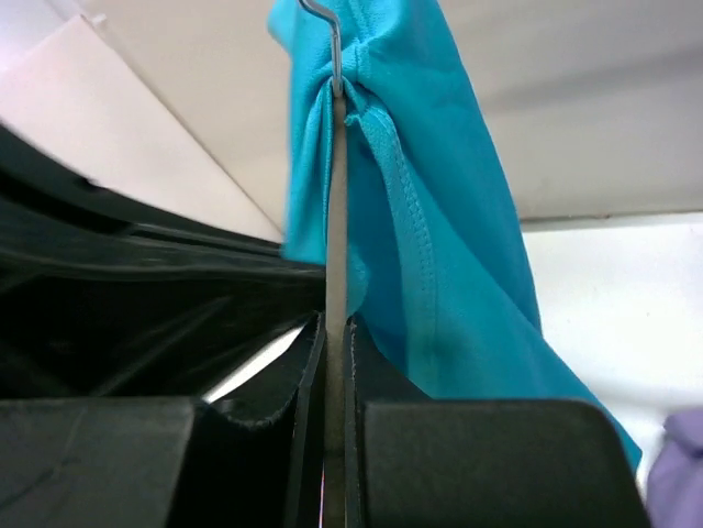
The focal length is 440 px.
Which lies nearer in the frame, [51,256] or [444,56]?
[51,256]

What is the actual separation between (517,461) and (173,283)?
0.357ft

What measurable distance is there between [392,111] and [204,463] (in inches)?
5.58

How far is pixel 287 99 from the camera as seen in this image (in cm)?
71.2

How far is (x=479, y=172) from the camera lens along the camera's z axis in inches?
7.37

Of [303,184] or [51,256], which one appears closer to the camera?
[51,256]

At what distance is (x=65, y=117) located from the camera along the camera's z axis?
692 mm

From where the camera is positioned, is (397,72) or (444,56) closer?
(397,72)

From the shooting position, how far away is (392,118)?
0.506ft

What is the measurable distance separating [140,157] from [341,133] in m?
0.76

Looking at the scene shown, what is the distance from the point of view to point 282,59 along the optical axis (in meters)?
0.65

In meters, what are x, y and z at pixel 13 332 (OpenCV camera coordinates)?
(-0.083, 0.016, 0.105)

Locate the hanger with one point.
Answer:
[335, 165]

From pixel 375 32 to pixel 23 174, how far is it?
12.1cm

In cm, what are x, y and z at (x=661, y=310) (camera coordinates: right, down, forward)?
(35.9, 5.1, 50.0)

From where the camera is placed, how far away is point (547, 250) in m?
0.64

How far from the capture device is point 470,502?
0.095ft

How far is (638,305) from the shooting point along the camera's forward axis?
519 mm
